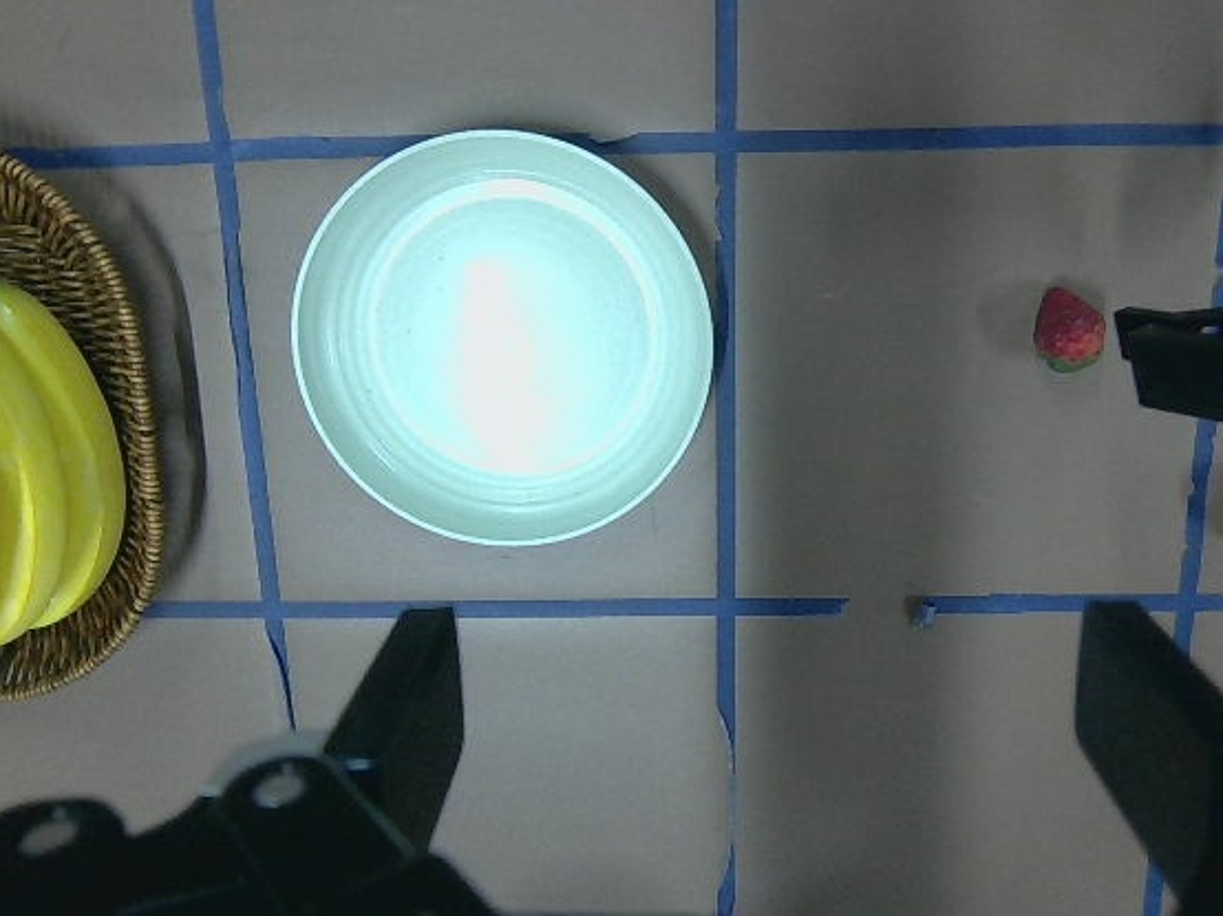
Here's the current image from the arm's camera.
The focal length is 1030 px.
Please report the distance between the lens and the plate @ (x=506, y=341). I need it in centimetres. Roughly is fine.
It's 50 centimetres away.

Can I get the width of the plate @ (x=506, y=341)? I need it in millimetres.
Just about 195 millimetres.

